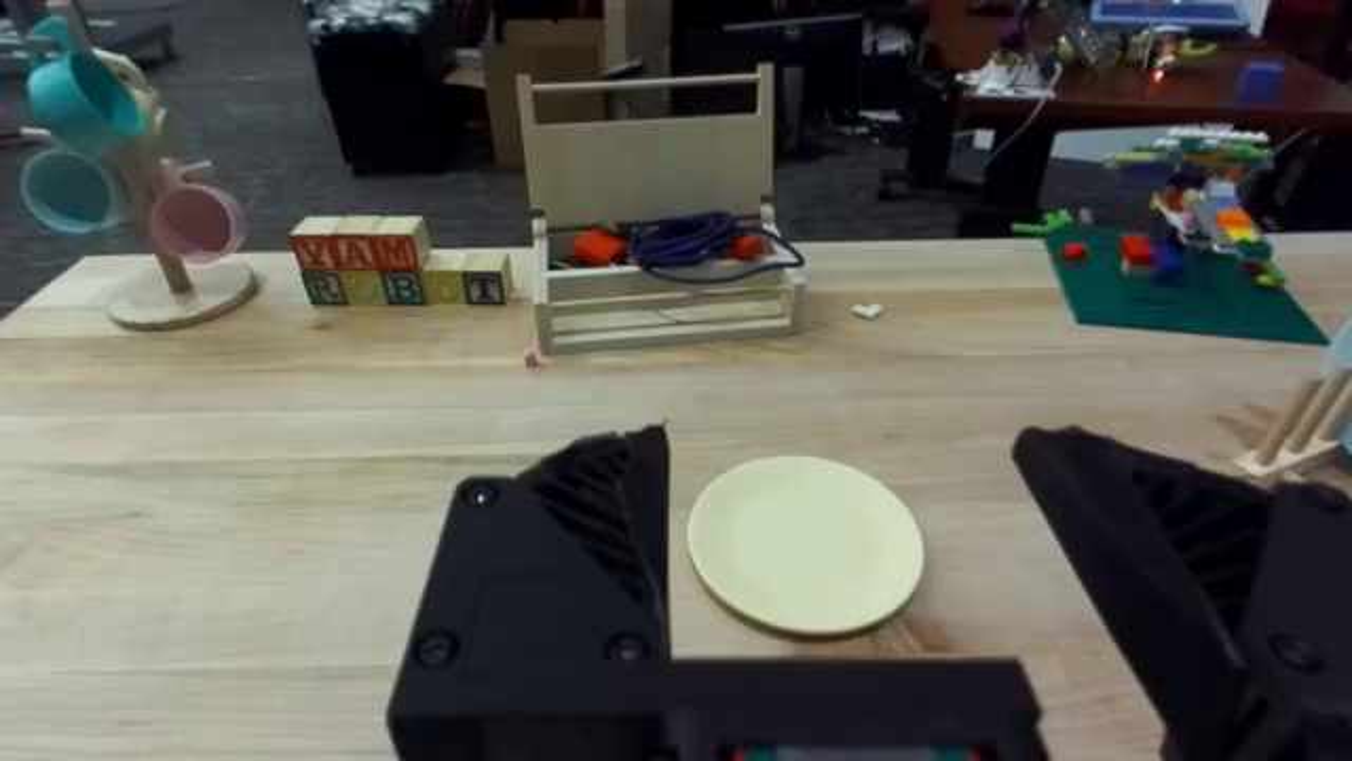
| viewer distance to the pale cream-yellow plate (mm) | 390 |
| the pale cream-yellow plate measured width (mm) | 114 |
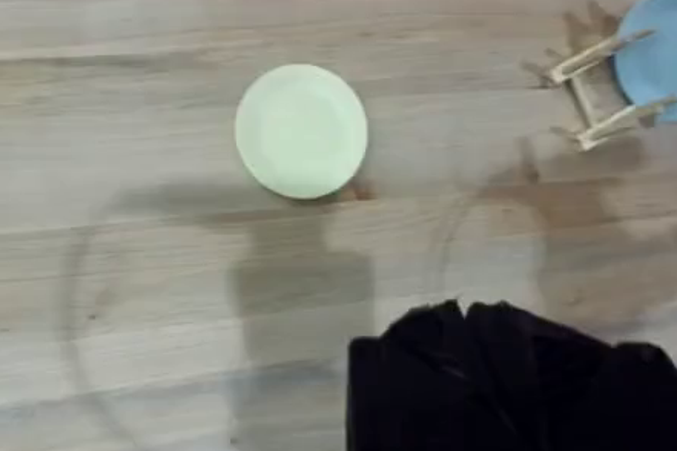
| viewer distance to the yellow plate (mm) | 488 |
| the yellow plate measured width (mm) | 114 |
